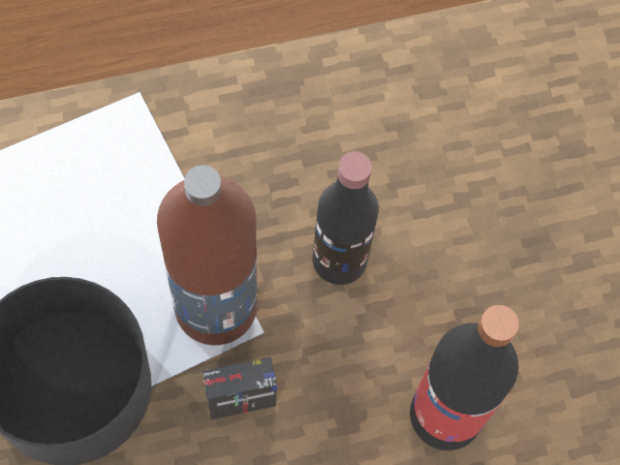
From the lens, the spot at x=121, y=383 is about 4.0 ft away.
From the lens, the pot seen at x=53, y=368 is about 4.0 ft away.
As far as I can tell, the box seen at x=240, y=387 is 3.8 ft from the camera.
The distance between the lens and the bottle seen at x=346, y=222 is 3.7 ft.
